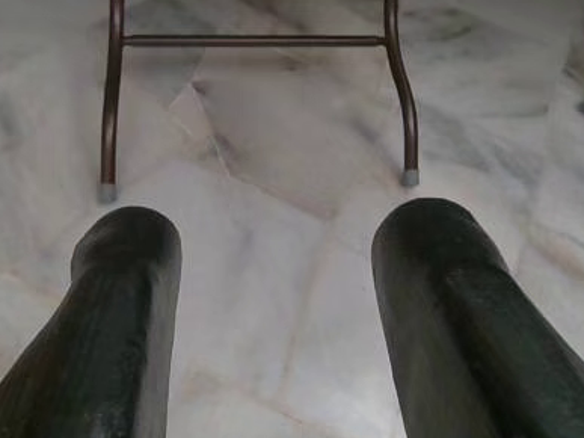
(1) Which one's further back, point x=266, y=233 or point x=199, y=360?
Solution: point x=266, y=233
(2) Which is further into the scene, point x=26, y=171 or point x=515, y=147?
Solution: point x=515, y=147
(3) Range to point x=430, y=307 in m? Number only.
Solution: 0.08
(4) distance camera point x=415, y=171
Answer in m. Number only.
Solution: 0.95
(5) What's the spatial distance between point x=430, y=307 and point x=199, y=360 in m? Number only.
Solution: 0.69
